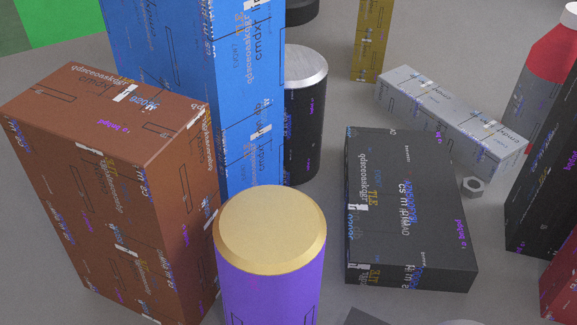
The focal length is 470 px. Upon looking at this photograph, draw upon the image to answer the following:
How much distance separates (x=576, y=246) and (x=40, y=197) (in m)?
0.362

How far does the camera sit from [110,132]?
243mm

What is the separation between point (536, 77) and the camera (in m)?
0.449

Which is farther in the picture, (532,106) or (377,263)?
(532,106)

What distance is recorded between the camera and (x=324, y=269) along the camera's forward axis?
1.286 feet

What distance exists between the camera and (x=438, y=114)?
0.489 meters

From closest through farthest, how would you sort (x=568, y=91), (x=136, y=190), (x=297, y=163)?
1. (x=136, y=190)
2. (x=568, y=91)
3. (x=297, y=163)

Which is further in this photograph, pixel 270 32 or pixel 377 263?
pixel 377 263

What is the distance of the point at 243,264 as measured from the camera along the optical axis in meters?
0.252

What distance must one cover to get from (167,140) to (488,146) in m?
0.332

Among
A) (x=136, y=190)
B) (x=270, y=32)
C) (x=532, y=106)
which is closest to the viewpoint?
(x=136, y=190)

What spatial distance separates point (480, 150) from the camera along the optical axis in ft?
1.504

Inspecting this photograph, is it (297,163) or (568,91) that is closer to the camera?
(568,91)

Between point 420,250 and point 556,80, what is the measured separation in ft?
0.709

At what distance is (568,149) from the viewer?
1.069 ft

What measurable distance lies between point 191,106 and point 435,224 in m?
0.230

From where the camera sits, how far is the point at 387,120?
53.8cm

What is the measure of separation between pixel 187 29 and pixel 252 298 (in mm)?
163

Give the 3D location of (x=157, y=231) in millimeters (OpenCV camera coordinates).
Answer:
(-72, 38, 261)

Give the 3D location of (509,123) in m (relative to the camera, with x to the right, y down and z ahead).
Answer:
(0.231, -0.041, 0.496)

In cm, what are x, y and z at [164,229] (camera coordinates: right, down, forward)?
(-6.9, 3.7, 26.2)

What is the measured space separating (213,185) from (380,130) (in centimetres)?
22.6

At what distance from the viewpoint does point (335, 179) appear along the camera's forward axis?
468 mm
